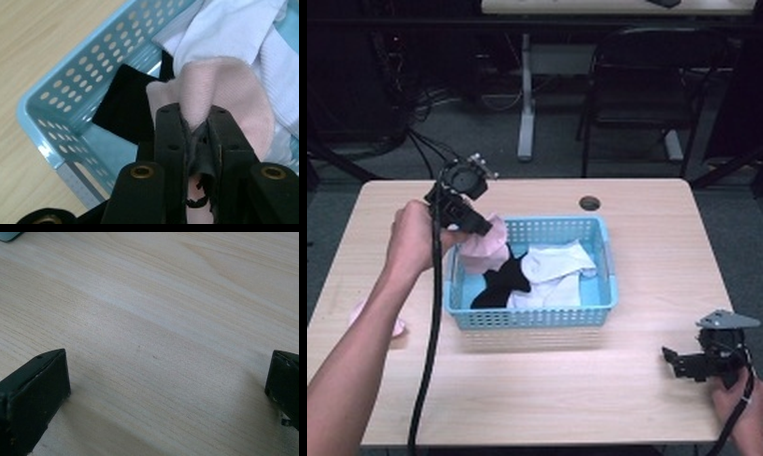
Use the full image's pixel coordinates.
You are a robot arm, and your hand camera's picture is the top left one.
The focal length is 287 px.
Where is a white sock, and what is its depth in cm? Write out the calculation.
Pixel: (245, 24)
Edges: (197, 15), (257, 48)
Apparent size = sqrt((257 - 197)^2 + (48 - 15)^2) = 68 px
True size ≈ 7.2 cm
Distance from the camera = focal length * true size / apparent size = 287 * 7.2 / 68 = 30.4 cm
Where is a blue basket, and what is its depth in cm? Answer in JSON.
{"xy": [45, 131], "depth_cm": 23.6}
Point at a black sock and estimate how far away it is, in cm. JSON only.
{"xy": [127, 103], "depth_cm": 30.2}
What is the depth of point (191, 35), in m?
0.299
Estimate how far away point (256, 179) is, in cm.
7.0
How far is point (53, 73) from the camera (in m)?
0.237
